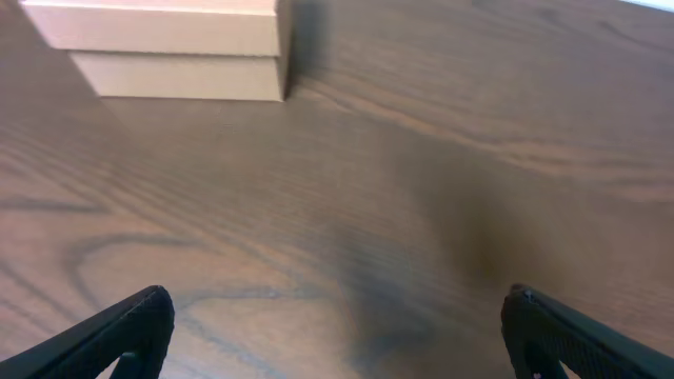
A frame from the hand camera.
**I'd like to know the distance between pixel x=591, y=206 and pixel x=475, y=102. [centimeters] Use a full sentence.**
Measured in 3D, the distance from pixel x=591, y=206 to pixel x=475, y=102 is 14.9cm.

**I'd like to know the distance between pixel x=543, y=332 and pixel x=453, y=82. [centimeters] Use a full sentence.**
Measured in 3D, the distance from pixel x=543, y=332 to pixel x=453, y=82 is 35.1cm.

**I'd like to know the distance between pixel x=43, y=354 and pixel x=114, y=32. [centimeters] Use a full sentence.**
Measured in 3D, the distance from pixel x=43, y=354 to pixel x=114, y=32 is 30.2cm.

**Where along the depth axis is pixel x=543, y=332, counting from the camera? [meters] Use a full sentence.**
From the viewpoint of this photo, pixel x=543, y=332 is 0.077m away.

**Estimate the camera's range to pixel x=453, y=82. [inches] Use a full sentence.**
Pixel x=453, y=82 appears at a camera distance of 15.0in.

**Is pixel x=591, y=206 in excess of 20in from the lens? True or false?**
False

